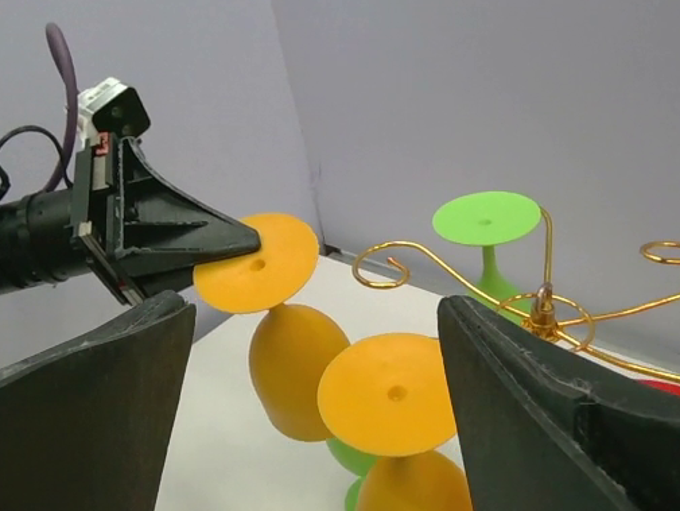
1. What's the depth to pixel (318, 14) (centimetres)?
79.4 centimetres
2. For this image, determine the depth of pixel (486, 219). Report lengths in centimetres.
38.4 centimetres
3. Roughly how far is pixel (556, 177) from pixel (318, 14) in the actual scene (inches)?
16.8 inches
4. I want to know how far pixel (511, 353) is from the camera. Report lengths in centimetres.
10.1 centimetres
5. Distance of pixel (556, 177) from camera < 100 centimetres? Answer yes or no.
yes
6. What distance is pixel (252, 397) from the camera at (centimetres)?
74.4 centimetres
